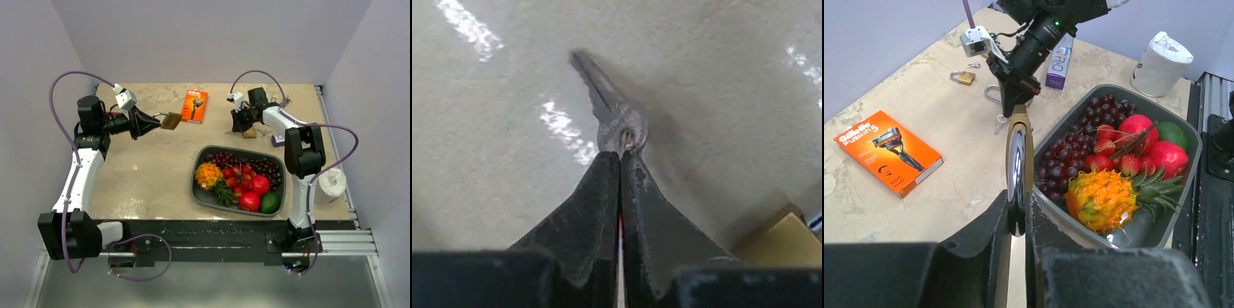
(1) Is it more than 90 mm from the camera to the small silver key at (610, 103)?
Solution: yes
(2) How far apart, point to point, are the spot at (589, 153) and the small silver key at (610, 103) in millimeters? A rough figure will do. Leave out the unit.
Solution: 19
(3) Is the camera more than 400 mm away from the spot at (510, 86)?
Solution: no
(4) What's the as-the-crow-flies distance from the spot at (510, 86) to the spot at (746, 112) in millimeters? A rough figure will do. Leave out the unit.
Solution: 78
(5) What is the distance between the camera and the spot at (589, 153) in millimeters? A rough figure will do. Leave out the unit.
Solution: 181
